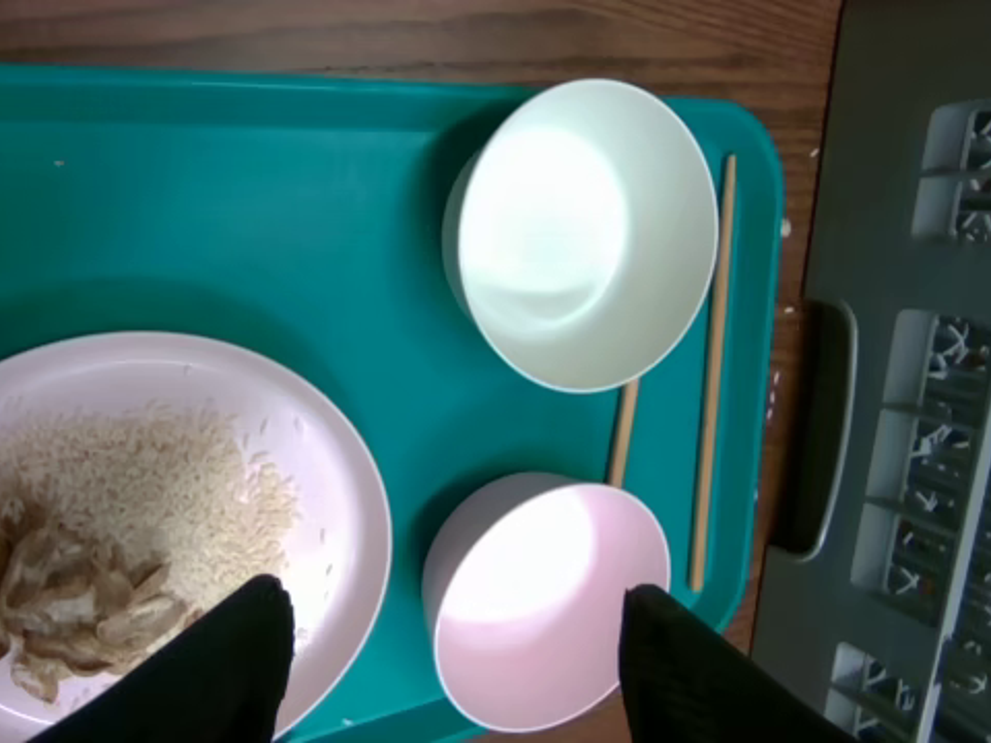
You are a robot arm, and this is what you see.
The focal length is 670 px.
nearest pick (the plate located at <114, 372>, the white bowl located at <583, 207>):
plate
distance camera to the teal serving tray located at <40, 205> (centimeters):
22.3
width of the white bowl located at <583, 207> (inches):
4.6
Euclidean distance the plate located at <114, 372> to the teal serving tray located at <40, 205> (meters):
0.060
